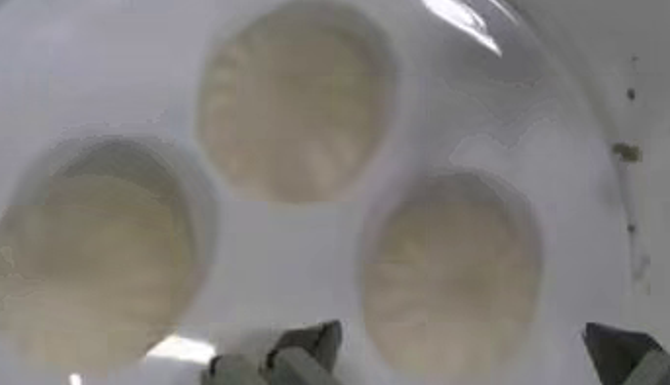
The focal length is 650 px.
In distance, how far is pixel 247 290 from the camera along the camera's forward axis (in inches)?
11.46

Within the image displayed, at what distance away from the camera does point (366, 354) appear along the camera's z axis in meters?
0.290

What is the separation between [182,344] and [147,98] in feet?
0.347

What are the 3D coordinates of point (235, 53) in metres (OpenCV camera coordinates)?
(-0.041, -0.059, 0.285)

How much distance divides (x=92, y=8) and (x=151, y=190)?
7.7 centimetres

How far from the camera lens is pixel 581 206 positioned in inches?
10.93

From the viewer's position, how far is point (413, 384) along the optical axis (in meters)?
0.289

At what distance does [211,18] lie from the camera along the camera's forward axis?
282 millimetres

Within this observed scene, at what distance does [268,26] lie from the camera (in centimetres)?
28.2

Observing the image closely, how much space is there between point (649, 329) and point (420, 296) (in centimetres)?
11.2

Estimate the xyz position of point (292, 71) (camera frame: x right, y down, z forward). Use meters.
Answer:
(-0.017, -0.052, 0.286)

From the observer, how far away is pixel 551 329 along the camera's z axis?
0.287 metres

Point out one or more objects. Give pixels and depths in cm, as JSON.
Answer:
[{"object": "plate", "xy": [57, 77], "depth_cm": 28.5}]

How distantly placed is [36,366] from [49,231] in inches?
2.22

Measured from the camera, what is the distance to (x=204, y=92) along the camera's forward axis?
0.288 m
